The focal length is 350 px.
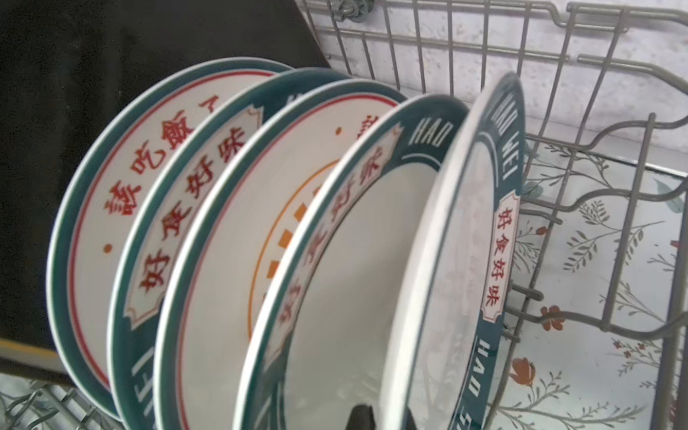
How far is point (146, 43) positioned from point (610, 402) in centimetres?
29.8

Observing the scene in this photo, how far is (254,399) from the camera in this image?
8.5 cm

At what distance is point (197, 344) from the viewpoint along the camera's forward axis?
108mm

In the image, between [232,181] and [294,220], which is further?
[294,220]

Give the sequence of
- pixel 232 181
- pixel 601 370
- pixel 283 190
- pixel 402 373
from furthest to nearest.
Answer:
pixel 601 370, pixel 283 190, pixel 232 181, pixel 402 373

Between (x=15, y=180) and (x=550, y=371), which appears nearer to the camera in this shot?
(x=15, y=180)

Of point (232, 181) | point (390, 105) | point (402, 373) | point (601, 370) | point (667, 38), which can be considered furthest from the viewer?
point (667, 38)

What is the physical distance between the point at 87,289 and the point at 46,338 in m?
0.04

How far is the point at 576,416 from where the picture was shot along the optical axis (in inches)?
7.33

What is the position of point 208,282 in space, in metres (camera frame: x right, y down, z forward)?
(-0.040, 0.019, 0.108)

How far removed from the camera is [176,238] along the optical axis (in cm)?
11.8

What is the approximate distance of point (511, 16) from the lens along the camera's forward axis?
0.872ft

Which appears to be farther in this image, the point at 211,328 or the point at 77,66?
the point at 77,66

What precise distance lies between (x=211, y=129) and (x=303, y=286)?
55 mm

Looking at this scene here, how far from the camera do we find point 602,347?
0.653 ft

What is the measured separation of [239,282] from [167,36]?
0.377 feet

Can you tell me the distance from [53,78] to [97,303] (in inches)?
3.14

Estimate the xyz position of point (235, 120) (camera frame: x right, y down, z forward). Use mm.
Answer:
(-35, -29, 122)

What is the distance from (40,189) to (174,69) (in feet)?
0.23

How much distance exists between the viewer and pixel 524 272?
0.768 ft

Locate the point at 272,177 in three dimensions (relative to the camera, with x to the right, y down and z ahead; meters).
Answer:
(-0.023, -0.011, 0.119)

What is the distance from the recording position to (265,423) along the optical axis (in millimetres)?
97

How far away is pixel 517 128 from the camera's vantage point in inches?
6.18
